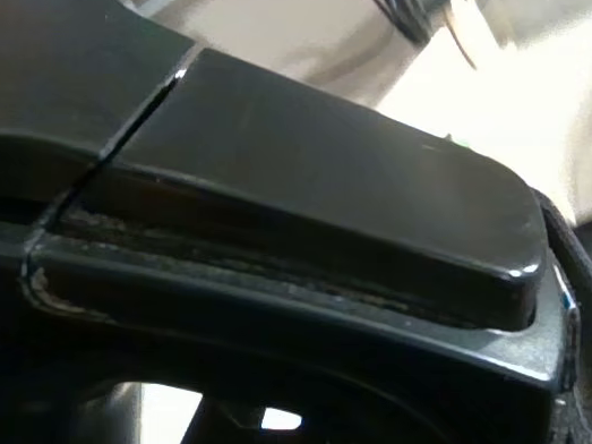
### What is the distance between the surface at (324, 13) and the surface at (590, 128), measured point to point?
0.57 metres.

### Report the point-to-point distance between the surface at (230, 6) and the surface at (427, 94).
0.61 metres.

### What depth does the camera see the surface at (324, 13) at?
1.45 metres.

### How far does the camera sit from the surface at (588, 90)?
1.36 metres.

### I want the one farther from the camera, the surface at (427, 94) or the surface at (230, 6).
The surface at (230, 6).

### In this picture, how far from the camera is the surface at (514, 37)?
1.79 metres.

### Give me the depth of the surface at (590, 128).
1.39 metres.

